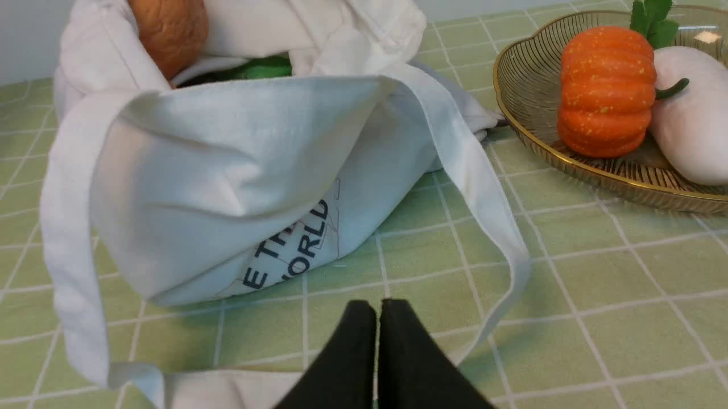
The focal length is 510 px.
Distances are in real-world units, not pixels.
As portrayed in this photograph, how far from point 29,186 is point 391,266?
30.5 centimetres

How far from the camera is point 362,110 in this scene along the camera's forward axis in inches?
9.97

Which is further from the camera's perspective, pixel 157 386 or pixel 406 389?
pixel 157 386

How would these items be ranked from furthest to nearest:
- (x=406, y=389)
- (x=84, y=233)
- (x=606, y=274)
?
(x=606, y=274) > (x=84, y=233) > (x=406, y=389)

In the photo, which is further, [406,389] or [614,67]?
[614,67]

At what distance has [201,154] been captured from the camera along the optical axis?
0.727 ft

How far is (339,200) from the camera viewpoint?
0.308 metres

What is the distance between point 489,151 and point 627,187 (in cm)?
11.2

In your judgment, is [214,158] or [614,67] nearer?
[214,158]

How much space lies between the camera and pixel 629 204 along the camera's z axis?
32.8 centimetres

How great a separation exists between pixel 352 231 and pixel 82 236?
15.5 cm

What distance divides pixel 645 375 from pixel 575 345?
0.032m

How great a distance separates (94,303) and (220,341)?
9.0 centimetres

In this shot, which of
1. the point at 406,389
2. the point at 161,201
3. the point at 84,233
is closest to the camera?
the point at 406,389

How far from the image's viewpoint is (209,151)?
0.221 meters

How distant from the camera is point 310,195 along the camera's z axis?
263mm

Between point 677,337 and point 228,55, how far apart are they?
0.328m

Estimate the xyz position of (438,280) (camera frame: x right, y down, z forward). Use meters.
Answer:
(0.041, 0.040, 0.295)

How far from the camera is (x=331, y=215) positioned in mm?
307

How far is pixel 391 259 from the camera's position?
31.0cm

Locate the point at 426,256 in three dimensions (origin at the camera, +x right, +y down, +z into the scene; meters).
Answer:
(0.036, 0.028, 0.309)

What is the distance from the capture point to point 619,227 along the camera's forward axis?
0.313 m

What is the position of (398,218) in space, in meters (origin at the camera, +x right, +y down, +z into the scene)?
(0.021, 0.005, 0.335)
